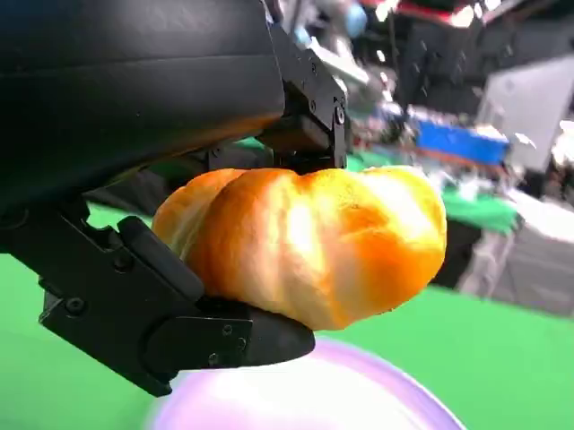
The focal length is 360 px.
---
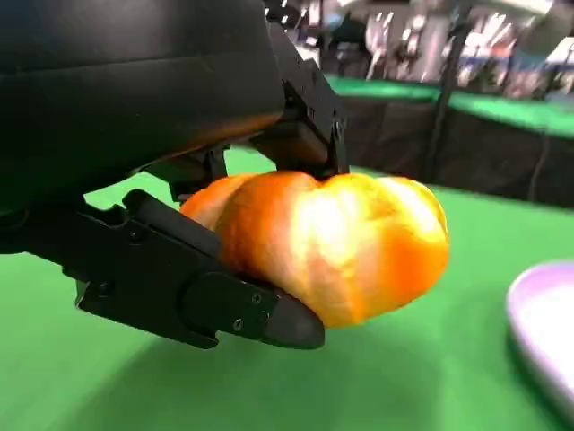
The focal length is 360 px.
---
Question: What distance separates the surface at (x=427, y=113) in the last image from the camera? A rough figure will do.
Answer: 807 millimeters.

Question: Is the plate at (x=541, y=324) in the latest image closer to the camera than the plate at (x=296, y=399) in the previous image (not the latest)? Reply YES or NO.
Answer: YES.

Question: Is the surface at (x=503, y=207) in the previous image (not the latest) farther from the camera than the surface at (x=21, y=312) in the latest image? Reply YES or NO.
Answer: YES.

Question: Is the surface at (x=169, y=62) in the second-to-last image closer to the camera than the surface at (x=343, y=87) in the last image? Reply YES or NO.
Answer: YES.

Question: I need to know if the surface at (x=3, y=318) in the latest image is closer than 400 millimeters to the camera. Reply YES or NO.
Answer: YES.

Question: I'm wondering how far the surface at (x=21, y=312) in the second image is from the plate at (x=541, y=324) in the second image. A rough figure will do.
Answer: 298 millimeters.

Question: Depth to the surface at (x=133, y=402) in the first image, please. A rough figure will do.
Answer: 225 millimeters.

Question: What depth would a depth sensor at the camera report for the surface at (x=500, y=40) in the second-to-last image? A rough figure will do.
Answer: 2850 millimeters.

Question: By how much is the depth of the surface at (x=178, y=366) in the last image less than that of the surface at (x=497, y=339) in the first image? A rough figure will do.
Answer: 234 millimeters.

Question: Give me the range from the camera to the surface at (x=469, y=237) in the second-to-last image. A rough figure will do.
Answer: 923 millimeters.

